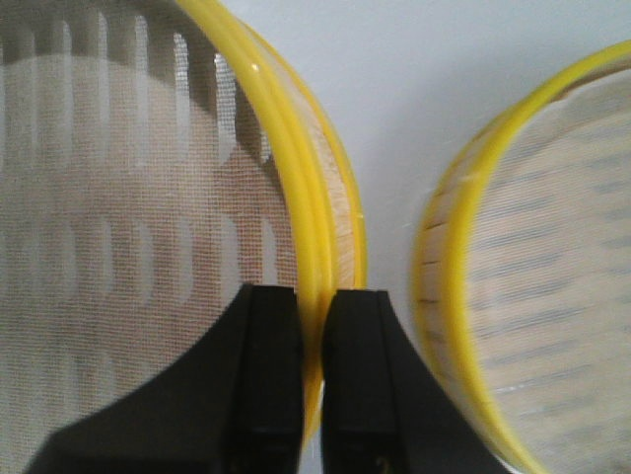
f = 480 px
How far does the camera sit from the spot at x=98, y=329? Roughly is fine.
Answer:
About 7 in
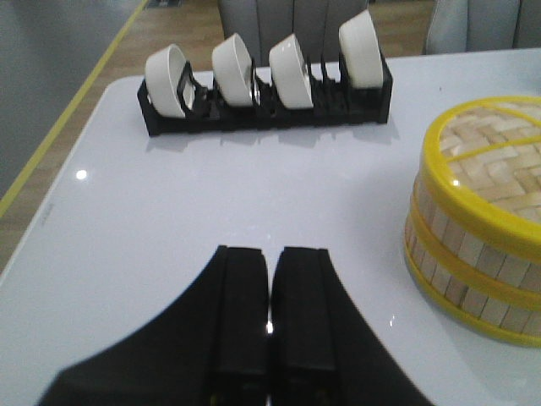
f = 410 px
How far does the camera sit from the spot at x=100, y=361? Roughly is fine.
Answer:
About 3 in
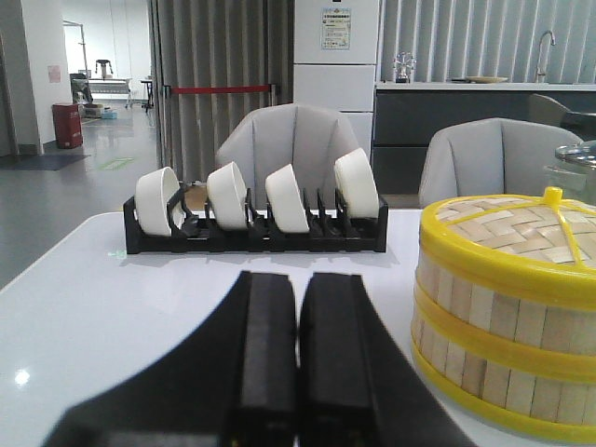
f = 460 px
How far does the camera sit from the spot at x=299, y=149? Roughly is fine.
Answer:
About 59 in
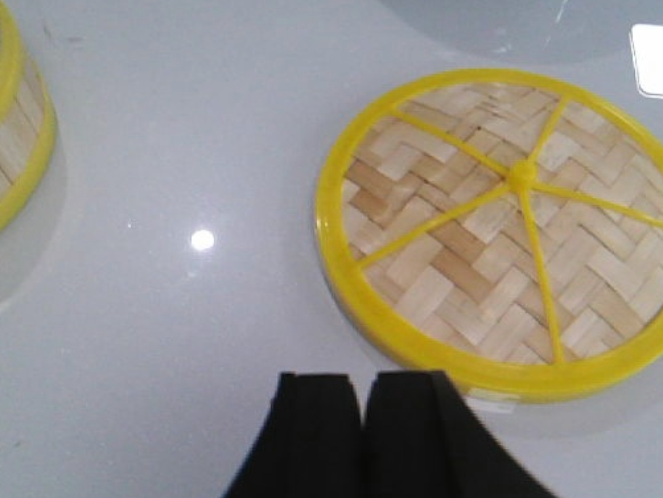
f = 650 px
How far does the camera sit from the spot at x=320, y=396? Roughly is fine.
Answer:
About 4 in
